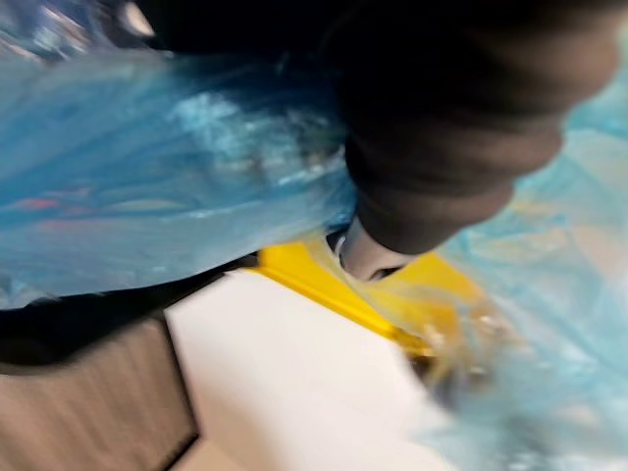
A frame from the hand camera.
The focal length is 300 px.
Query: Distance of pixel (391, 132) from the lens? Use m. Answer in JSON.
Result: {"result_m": 0.066}
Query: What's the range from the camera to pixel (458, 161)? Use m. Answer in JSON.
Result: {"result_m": 0.065}
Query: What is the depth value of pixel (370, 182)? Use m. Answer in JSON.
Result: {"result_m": 0.080}
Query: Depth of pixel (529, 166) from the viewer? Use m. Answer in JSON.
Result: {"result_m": 0.069}
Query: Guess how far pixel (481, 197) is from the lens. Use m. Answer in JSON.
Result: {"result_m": 0.076}
